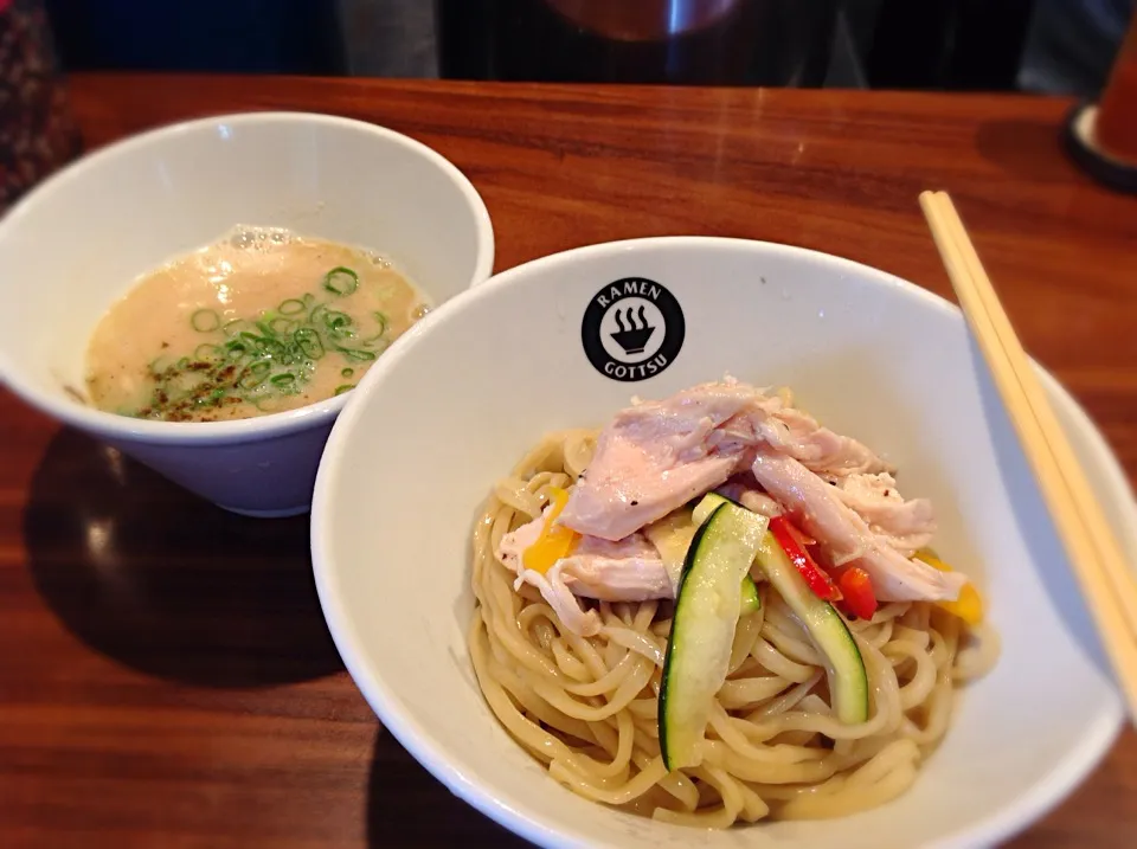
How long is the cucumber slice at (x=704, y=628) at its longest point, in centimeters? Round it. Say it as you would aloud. seven centimetres
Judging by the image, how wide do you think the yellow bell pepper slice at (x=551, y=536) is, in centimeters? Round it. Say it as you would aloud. one centimetre
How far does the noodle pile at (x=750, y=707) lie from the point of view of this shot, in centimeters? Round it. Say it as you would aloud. thirty-five centimetres
